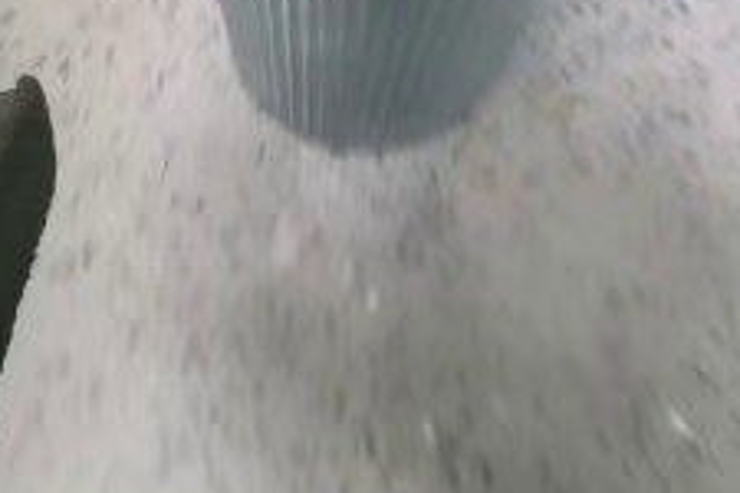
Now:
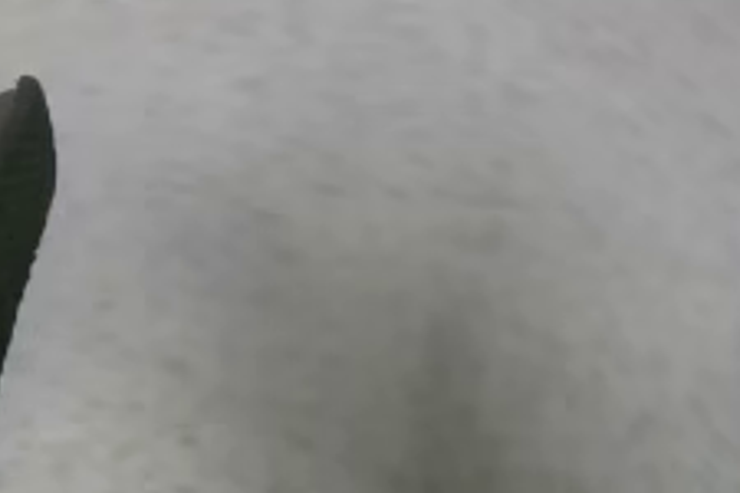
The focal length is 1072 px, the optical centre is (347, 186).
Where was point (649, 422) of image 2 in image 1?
out of view
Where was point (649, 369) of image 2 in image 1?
out of view
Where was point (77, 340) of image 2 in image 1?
out of view
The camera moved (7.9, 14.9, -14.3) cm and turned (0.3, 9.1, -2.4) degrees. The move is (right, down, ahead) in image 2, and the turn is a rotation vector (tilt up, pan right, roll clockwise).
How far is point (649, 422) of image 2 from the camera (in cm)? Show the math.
In image 1: out of view, so can't triangulate
Depth by eye ≈ 38.1 cm
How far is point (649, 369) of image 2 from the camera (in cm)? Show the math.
In image 1: out of view, so can't triangulate
Depth by eye ≈ 38.7 cm
